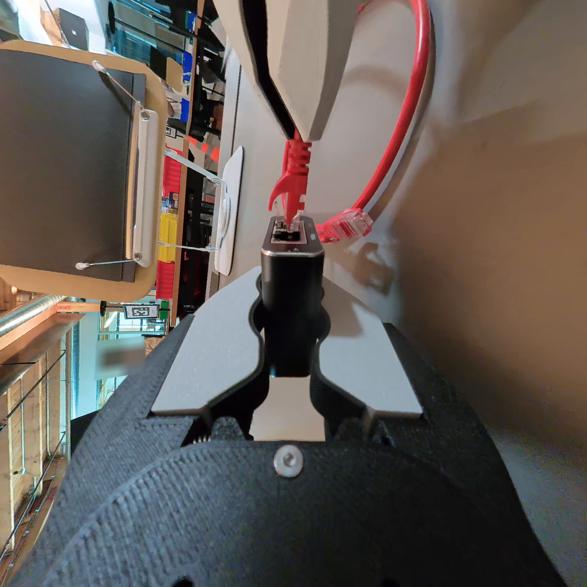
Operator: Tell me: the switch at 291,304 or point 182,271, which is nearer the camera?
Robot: The switch at 291,304.
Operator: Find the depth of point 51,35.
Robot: 167.6 inches.
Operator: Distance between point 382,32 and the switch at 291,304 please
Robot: ~6.9 inches
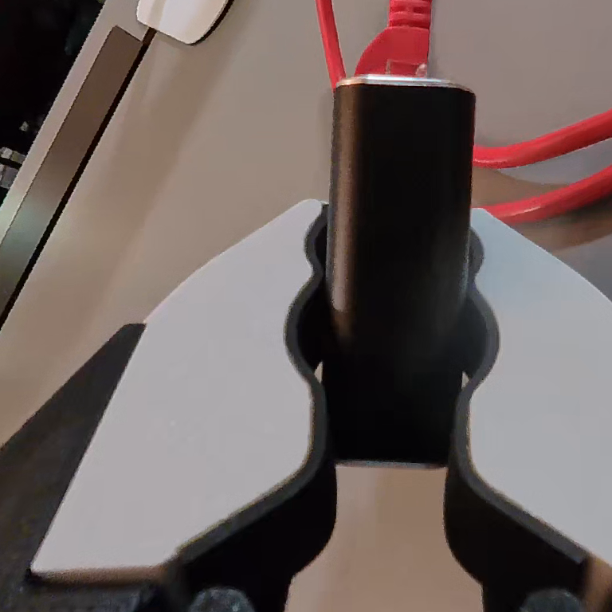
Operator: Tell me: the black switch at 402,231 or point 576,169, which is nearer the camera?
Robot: The black switch at 402,231.
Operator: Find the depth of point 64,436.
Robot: 3.3 inches.
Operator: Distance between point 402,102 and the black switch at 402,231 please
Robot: ~0.7 inches
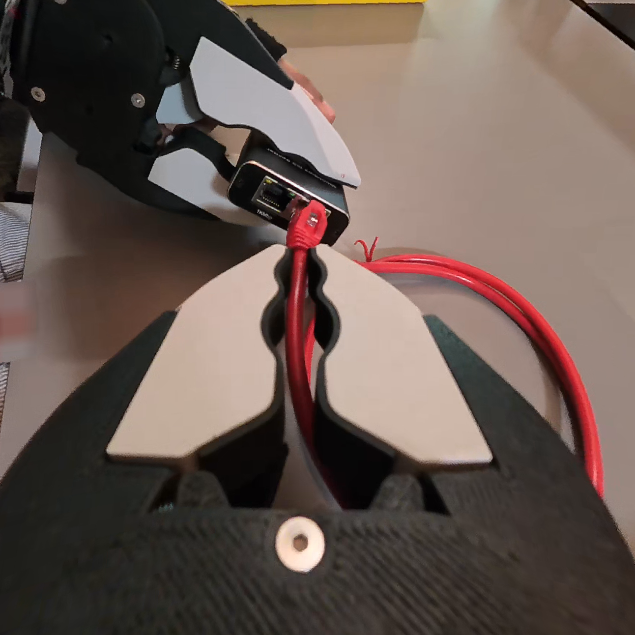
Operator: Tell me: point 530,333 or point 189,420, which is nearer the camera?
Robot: Point 189,420.
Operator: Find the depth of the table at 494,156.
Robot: 11.7 inches.
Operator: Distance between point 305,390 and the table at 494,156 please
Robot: ~10.4 inches
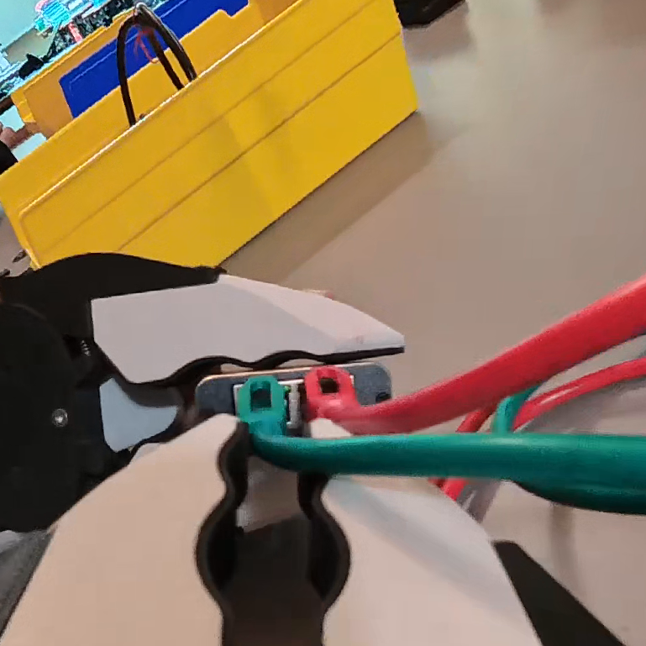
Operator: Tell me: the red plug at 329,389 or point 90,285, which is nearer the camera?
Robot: The red plug at 329,389.
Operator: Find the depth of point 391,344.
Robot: 7.6 inches.
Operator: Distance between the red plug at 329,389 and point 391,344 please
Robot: ~1.4 inches
